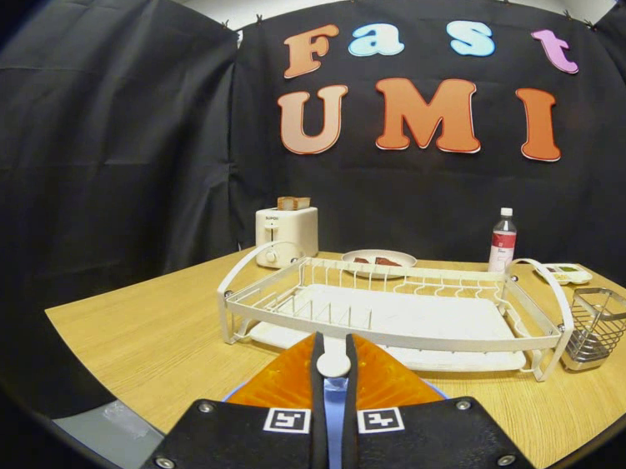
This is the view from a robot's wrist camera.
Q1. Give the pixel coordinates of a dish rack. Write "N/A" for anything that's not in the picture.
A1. (392, 306)

